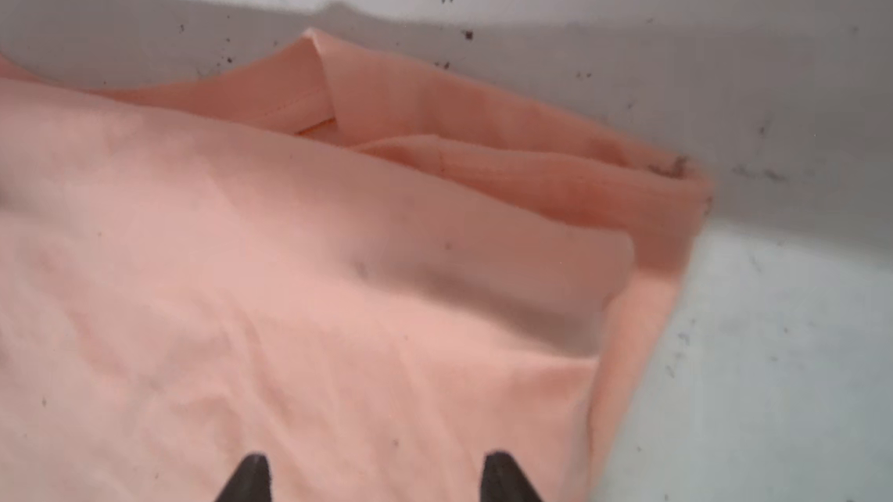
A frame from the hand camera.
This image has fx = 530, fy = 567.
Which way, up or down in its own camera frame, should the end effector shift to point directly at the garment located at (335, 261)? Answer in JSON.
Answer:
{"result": "up"}
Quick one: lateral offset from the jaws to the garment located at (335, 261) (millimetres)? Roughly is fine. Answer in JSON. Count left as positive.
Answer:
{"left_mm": 8}
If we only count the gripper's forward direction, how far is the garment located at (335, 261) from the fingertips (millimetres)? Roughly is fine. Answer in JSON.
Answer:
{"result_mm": 42}
